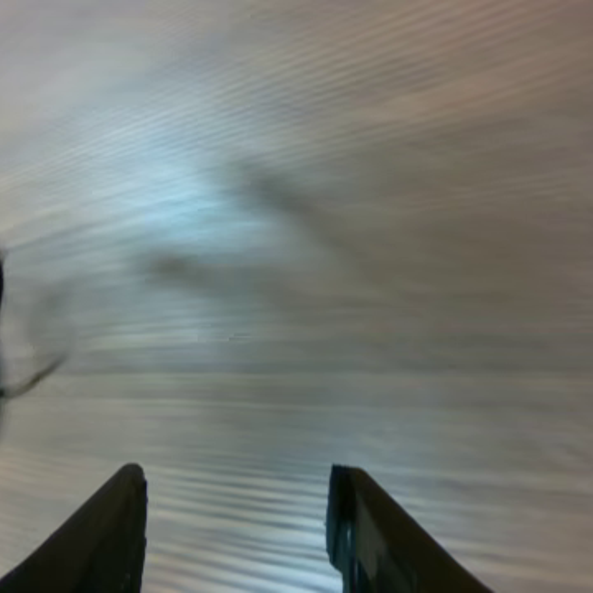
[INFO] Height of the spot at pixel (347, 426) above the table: 0 centimetres
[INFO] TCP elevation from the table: 11 centimetres
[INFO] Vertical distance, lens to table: 19 centimetres
